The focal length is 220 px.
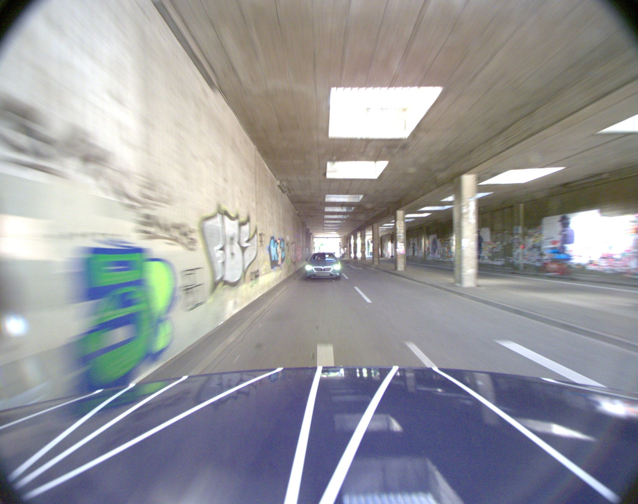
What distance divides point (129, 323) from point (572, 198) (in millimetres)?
18651

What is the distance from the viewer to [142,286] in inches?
105

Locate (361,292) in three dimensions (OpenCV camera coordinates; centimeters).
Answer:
(164, 154, 899)

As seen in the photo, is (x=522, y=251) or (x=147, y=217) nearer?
(x=147, y=217)

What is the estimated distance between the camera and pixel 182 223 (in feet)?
11.1

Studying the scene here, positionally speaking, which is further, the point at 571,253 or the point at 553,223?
the point at 553,223

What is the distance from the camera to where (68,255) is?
189 cm

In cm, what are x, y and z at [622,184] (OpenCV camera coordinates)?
(1343, -308, 995)

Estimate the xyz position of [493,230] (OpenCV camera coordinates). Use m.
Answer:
(13.66, -1.85, 17.71)

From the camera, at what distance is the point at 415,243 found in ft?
107

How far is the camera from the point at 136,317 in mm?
2541

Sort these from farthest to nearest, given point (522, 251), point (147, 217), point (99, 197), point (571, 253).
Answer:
point (522, 251)
point (571, 253)
point (147, 217)
point (99, 197)

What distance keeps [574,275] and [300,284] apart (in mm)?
12712

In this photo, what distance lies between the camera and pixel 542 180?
10507 millimetres

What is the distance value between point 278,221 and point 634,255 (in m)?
15.6

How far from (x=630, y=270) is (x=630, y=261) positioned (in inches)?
15.9

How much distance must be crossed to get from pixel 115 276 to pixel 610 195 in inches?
701

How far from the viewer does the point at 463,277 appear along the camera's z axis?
7995 mm

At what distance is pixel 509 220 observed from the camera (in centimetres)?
1605

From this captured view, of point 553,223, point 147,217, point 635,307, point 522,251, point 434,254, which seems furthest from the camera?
point 434,254

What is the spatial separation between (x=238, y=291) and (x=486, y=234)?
20407 mm

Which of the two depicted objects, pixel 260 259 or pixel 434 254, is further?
pixel 434 254

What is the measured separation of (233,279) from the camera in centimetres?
531
